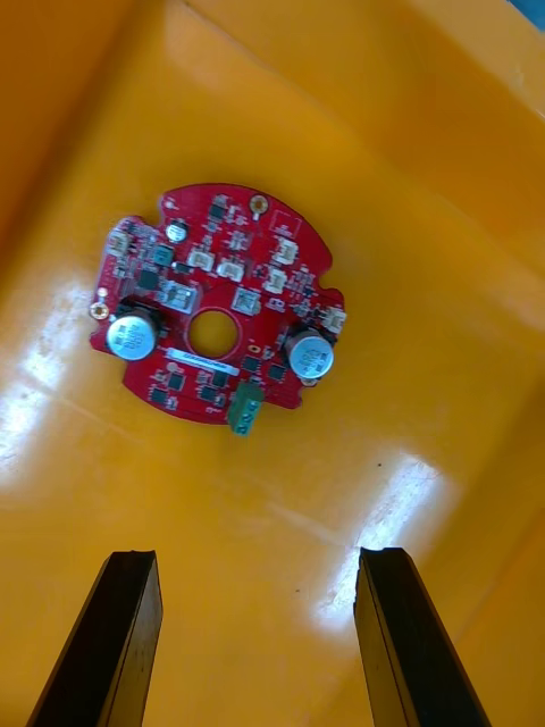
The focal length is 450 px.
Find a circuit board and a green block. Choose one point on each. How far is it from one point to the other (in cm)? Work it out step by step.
Circuit board: at (147, 297), depth ~ 16.2 cm
Green block: at (246, 402), depth ~ 16.4 cm
Gap across the image ~ 5.3 cm
Depth gap = 16.4 - 16.2 = 0.2 cm
Straight-line distance = sqrt(gap across the image**2 + depth gap**2) = sqrt(5.3**2 + 0.2**2) = 5.3 cm
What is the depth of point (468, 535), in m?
0.209
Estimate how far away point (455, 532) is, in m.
0.208
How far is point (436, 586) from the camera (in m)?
0.211
